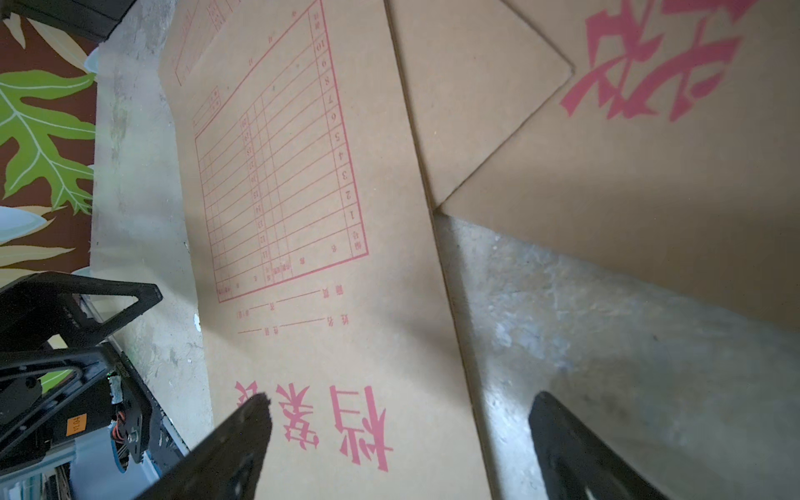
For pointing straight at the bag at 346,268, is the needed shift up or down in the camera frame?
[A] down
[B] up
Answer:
B
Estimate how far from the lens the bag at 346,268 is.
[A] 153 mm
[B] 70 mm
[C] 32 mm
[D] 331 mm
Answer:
A
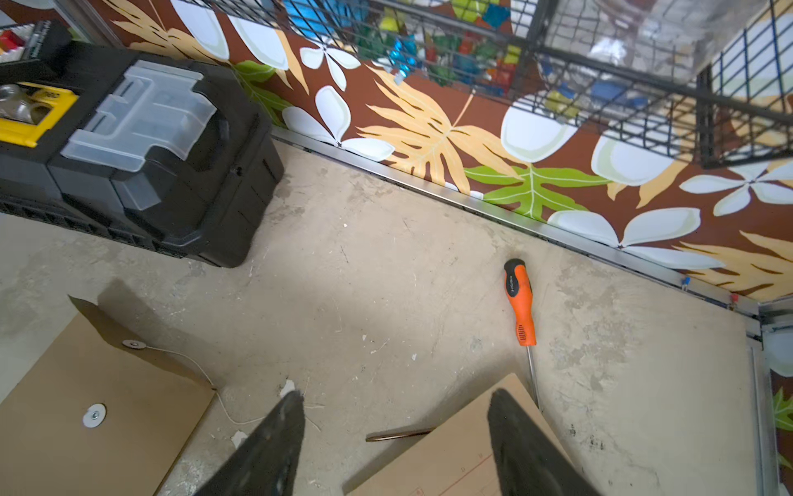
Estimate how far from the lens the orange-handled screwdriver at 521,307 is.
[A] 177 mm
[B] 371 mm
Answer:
B
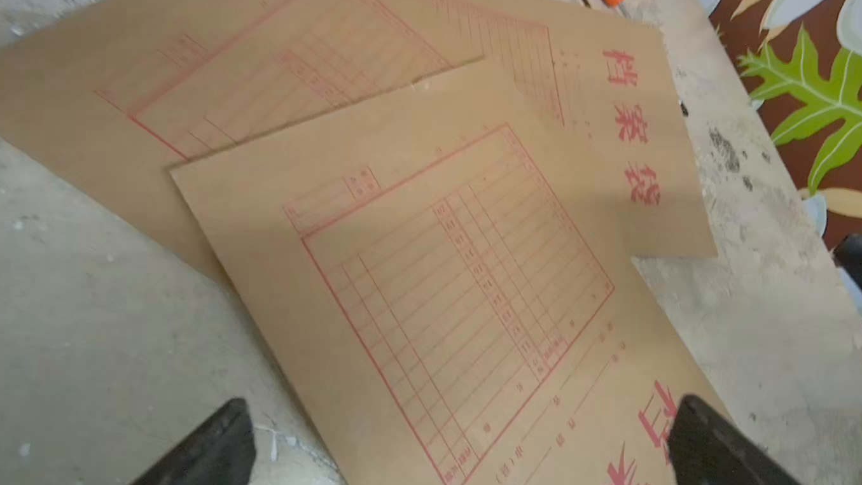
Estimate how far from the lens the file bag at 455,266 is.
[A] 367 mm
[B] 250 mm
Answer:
B
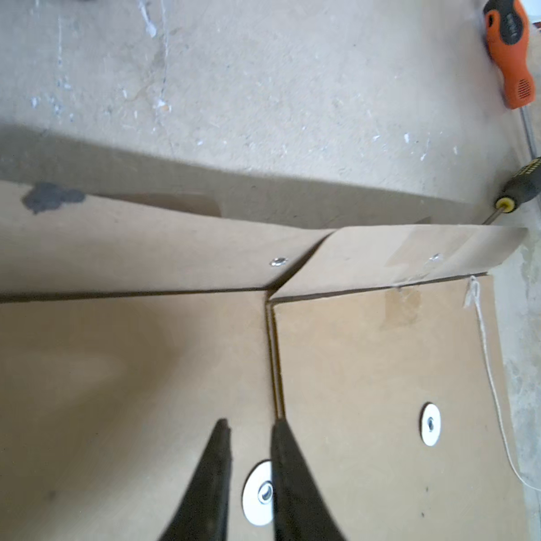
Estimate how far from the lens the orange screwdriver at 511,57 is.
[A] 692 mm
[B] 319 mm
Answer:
B
